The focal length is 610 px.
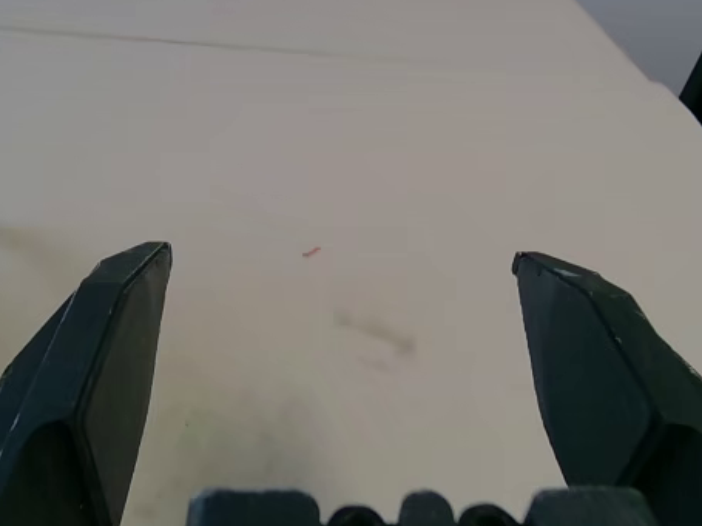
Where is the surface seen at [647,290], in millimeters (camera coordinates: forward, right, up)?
(248, 116, -11)

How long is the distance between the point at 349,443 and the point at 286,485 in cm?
2.4

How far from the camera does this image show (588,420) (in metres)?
0.097

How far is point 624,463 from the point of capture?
87mm

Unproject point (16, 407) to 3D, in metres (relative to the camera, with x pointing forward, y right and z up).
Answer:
(0.073, -0.041, -0.018)

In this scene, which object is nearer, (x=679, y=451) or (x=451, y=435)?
(x=679, y=451)

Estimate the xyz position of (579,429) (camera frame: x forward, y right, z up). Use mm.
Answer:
(99, 35, -26)

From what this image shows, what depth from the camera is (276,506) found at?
6.2 cm

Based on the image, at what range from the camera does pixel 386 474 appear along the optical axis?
7.17 inches

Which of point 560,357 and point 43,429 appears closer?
point 43,429

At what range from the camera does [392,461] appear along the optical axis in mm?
185

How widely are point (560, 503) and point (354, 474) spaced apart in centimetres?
12.2

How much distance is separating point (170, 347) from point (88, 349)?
5.13 inches

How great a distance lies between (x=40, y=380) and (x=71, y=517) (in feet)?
0.062

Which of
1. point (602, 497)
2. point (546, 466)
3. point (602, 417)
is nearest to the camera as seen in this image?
point (602, 497)

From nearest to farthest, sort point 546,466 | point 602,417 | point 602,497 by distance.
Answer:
point 602,497 < point 602,417 < point 546,466

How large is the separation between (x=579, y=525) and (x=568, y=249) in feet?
0.702

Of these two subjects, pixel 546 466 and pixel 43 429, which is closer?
pixel 43 429

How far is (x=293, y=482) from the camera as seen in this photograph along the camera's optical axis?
0.176 meters

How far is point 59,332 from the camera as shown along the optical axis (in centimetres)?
8.4

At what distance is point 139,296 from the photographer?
99 mm

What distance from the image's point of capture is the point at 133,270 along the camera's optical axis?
9.9cm

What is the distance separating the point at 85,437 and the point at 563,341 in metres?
0.076
